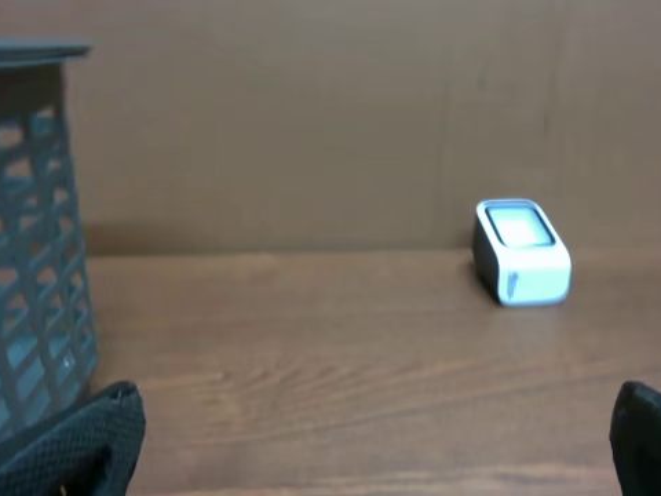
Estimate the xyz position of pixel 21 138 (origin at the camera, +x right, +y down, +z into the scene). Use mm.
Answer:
(-171, -61, 263)

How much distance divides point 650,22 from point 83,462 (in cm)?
71.3

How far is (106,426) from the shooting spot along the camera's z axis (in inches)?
3.16

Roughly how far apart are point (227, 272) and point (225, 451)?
28.6cm

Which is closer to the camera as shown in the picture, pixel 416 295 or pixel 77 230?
pixel 77 230

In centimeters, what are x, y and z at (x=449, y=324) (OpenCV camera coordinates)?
(13.0, 8.3, 47.8)

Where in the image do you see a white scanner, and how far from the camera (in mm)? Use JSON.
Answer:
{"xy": [521, 251], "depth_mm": 490}

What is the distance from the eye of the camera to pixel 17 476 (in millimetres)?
64

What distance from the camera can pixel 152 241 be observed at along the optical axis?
25.83 inches

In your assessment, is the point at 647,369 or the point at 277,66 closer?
the point at 647,369

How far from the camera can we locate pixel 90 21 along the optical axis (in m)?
0.54

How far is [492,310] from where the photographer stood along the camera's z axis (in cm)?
49.8

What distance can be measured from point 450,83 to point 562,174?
0.694 ft

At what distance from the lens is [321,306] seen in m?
0.52

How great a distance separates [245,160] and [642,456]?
0.58 meters

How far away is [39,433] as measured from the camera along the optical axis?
7.1 centimetres

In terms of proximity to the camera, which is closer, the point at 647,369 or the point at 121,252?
the point at 647,369

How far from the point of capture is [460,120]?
583 millimetres
